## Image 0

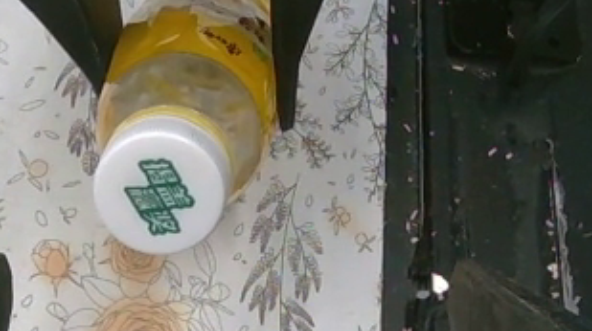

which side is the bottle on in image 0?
left
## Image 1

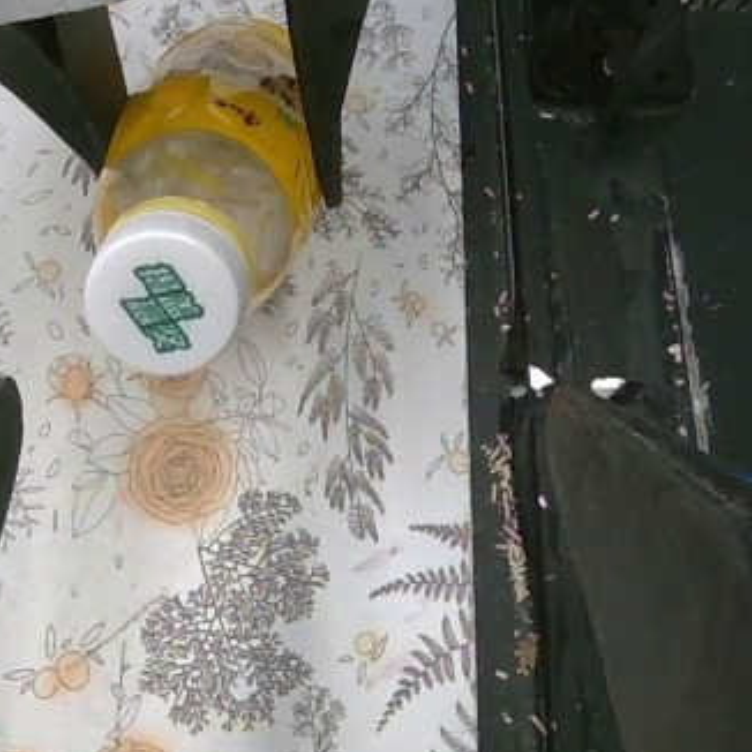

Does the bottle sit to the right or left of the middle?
left
